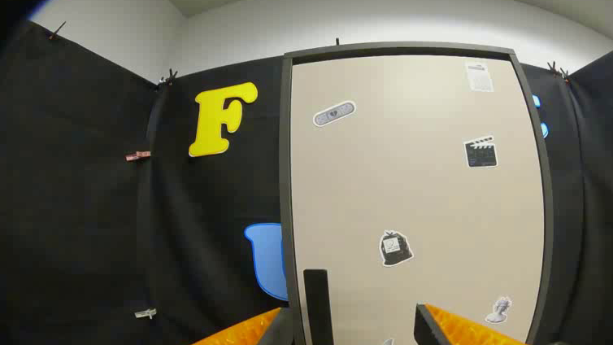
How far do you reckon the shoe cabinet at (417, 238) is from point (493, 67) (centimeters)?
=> 32.8
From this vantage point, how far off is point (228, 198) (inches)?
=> 33.0
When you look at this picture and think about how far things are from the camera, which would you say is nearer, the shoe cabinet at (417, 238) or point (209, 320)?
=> shoe cabinet at (417, 238)
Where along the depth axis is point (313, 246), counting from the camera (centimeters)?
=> 33.6
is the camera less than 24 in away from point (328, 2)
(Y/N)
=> N.
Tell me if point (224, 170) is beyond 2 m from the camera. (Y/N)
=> N.
